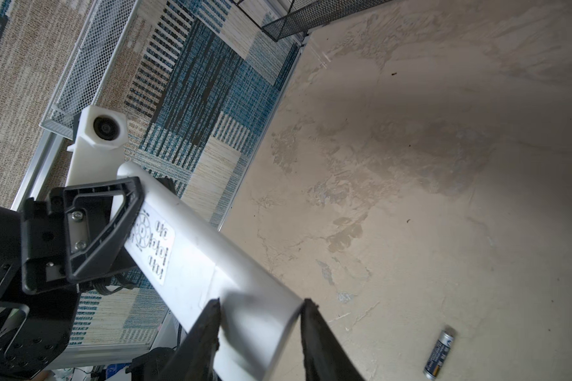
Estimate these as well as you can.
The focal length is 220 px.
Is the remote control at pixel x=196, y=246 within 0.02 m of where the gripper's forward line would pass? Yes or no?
no
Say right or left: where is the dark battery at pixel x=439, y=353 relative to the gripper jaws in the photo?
right
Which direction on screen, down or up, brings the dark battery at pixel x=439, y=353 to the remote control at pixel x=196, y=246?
up
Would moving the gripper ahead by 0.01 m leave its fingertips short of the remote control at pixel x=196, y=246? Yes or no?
yes
